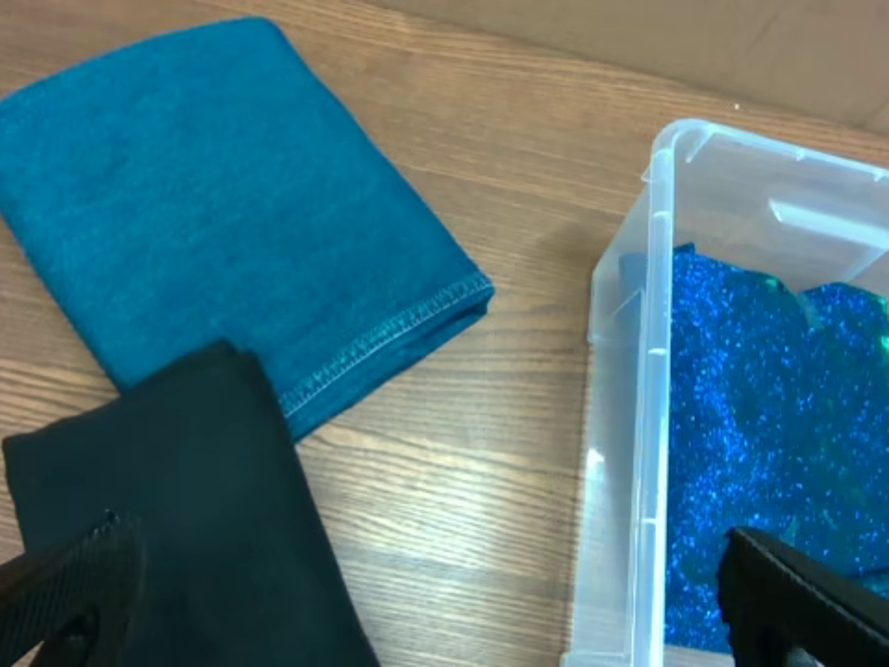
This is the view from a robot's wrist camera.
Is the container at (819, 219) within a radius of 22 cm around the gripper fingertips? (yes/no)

No.

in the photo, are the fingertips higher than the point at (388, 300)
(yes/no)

No.

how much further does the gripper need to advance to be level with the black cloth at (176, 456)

About 6.5 in along the axis.

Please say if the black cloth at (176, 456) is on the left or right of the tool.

Left, as far as I can tell.

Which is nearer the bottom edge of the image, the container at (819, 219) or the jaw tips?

The jaw tips are nearer the bottom of the image than the container at (819, 219).

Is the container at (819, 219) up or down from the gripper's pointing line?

In the tool frame, the vertical direction toward the container at (819, 219) is down.

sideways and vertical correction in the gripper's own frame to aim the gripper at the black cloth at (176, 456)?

Move the gripper 4.8 in left and 4.3 in down.

